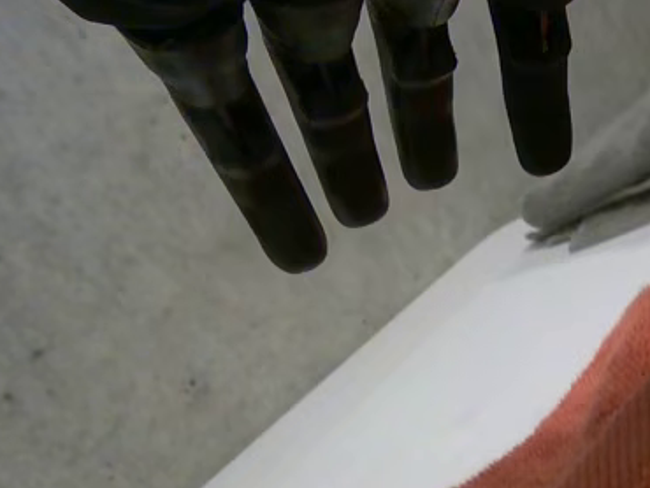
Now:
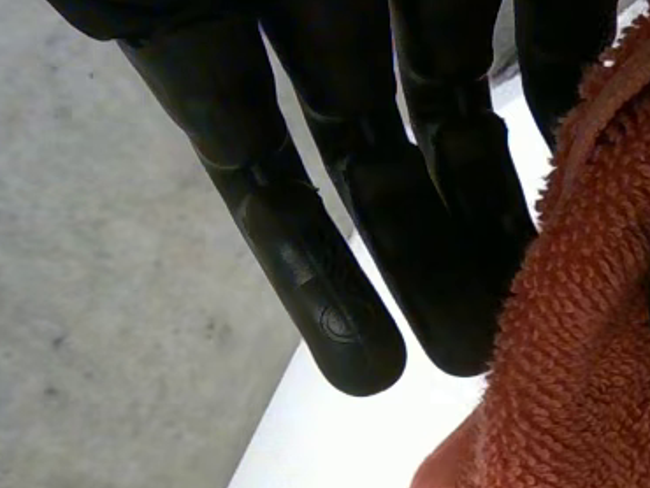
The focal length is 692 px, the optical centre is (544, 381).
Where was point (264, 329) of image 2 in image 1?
[241, 401]
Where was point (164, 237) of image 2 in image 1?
[184, 290]
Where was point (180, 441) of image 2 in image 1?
[111, 483]
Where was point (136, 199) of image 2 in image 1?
[174, 249]
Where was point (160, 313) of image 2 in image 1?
[149, 356]
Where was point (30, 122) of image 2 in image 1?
[110, 158]
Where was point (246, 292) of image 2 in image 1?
[241, 362]
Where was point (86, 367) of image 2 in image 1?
[53, 385]
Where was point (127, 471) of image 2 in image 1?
out of view
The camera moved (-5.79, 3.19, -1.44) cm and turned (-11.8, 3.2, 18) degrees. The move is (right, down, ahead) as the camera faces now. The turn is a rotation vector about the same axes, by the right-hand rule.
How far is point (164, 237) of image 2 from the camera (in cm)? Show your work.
Match in image 1: (184, 290)
Lens distortion: small
Corrected for the turn = (184, 290) rotated by (11.8, -3.2, -18) degrees = (87, 269)
Parallax in x = 87 - 164 = -77 px
Pixels from centre = 87 - 544 = -457 px
Depth = (focal length · move right - pixels from centre · move ahead) / parallax = (692 · (-5.79) - (-457) · (-1.44)) / (-77) = (-4006.68 - 658.08) / (-77) = -4664.76 / (-77) = 60.6 cm
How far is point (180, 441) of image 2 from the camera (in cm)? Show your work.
Match in image 1: (111, 483)
Lens distortion: small
Corrected for the turn = (111, 483) rotated by (11.8, -3.2, -18) degrees = (101, 479)
Parallax in x = 101 - 180 = -79 px
Pixels from centre = 101 - 544 = -443 px
Depth = (focal length · move right - pixels from centre · move ahead) / parallax = (692 · (-5.79) - (-443) · (-1.44)) / (-79) = (-4006.68 - 637.92) / (-79) = -4644.6 / (-79) = 58.8 cm
